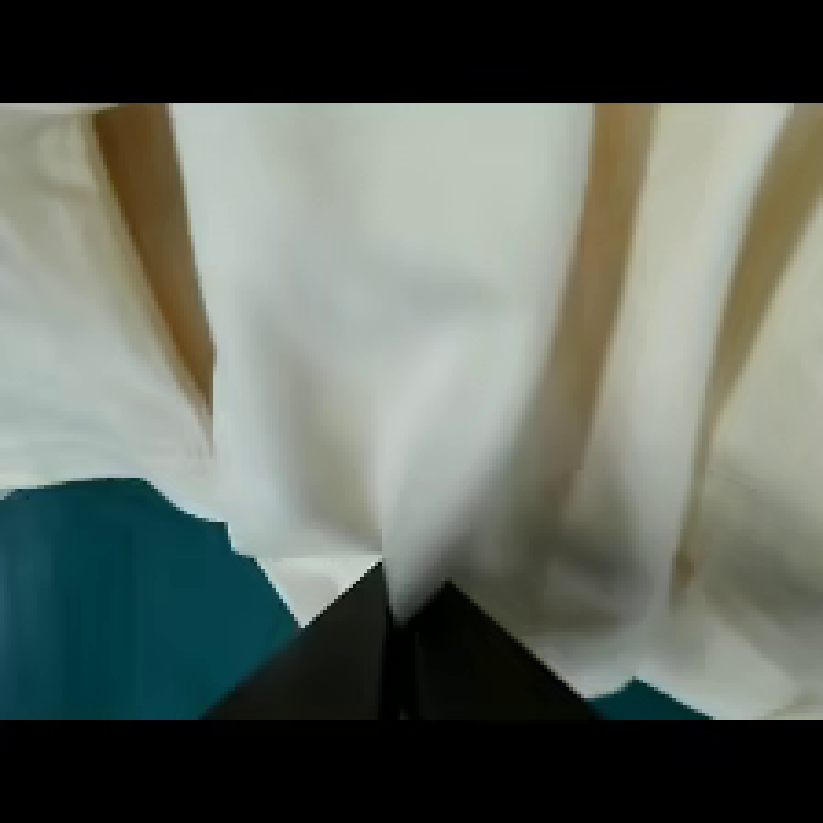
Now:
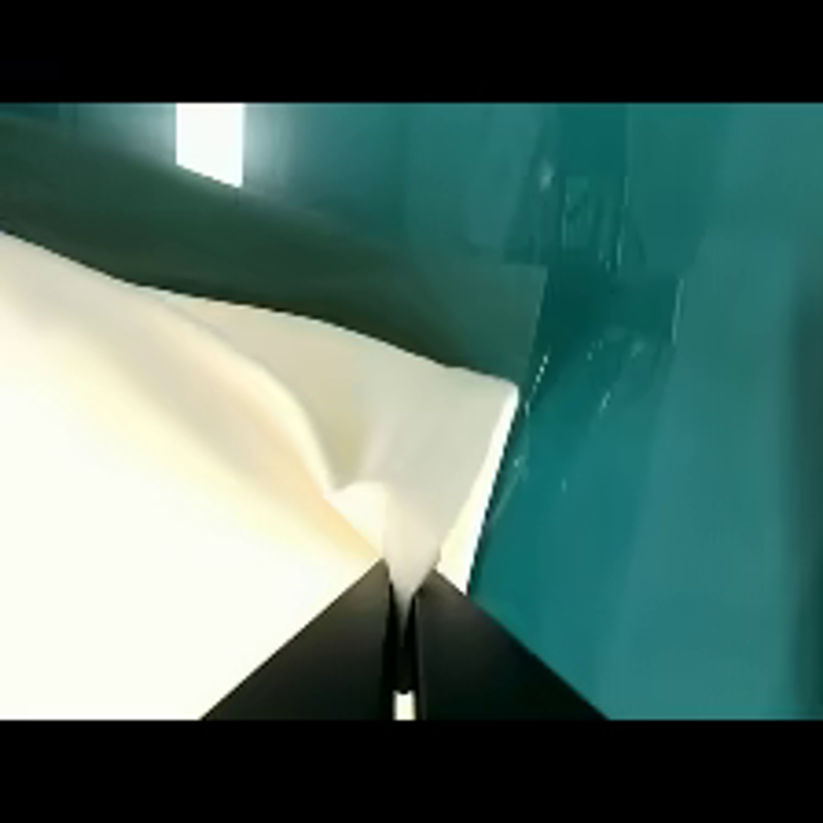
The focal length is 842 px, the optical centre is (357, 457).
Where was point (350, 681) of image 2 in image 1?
on the gripper
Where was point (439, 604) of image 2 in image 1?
on the gripper
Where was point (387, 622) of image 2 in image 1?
on the gripper
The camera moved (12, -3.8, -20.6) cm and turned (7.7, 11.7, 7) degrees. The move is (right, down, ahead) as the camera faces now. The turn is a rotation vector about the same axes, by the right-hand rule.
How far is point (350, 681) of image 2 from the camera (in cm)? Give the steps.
Match in image 1: it moves with the camera, so can't triangulate
Depth by eye ≈ 11.4 cm
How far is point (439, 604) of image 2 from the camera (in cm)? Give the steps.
Match in image 1: it moves with the camera, so can't triangulate
Depth by eye ≈ 14.0 cm
